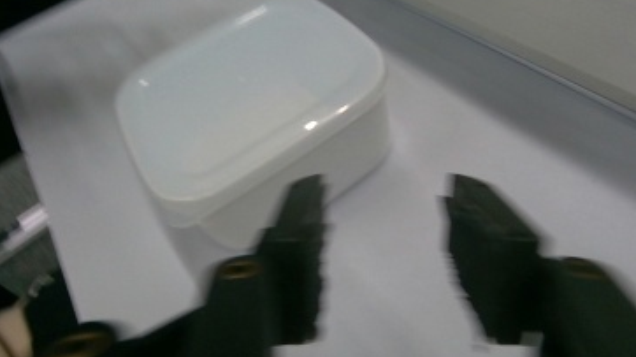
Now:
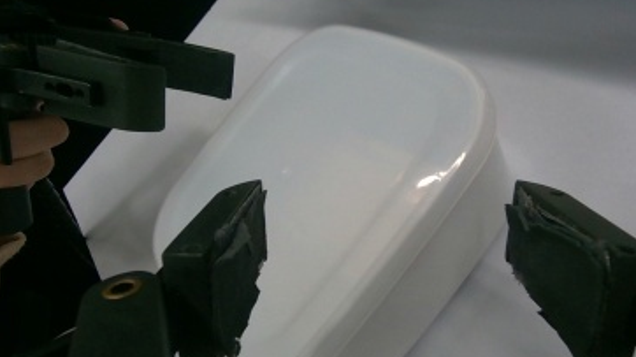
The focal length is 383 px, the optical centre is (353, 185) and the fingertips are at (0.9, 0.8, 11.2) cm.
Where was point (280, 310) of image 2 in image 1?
[201, 163]
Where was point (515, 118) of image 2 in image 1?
[406, 106]
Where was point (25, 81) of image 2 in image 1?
out of view
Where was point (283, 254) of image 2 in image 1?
[215, 131]
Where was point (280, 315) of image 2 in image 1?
[201, 166]
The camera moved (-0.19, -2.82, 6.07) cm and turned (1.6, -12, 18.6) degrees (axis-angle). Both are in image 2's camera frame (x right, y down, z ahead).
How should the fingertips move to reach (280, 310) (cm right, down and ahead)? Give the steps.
Same point in image 1: (201, 163)
Lens distortion: small
Corrected for the turn = (201, 163) rotated by (-1.6, 12, -18.6) degrees = (289, 209)
Disparity in y = 209 − 310 = -101 px
Pixels from centre = 209 − 185 = 24 px
Depth = (focal length × move down − pixels from centre × move ahead) ÷ disparity = (383 × (-2.82) − 24 × 6.07) ÷ (-101) = (-1080.06 − 145.68) ÷ (-101) = -1225.74 ÷ (-101) = 12.1 cm
Right of the camera = (x − centre x) × depth ÷ focal length = (280 − 353) × 12.1 ÷ 383 = -2.3 cm
Down from the camera = (y − centre y) × depth ÷ focal length = (310 − 185) × 12.1 ÷ 383 = 3.9 cm
From the fingertips = (right, down, depth) − fingertips = (-2.3, 3.9, 12.1) − (0.9, 0.8, 11.2) = (-3.2, 3.1, 0.9) cm
If I closed now, would that point be between the fingertips? no
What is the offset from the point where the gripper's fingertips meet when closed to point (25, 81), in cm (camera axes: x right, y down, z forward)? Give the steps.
Same point in image 1: out of view, so can't triangulate
Depth ≈ 13.6 cm
Right of the camera ≈ -11.8 cm
Down from the camera ≈ -3.7 cm
From the fingertips = (right, down, depth) − fingertips = (-11.8, -3.7, 13.6) − (0.9, 0.8, 11.2) = (-12.7, -4.5, 2.4) cm
If I closed now, would that point be between the fingertips? no
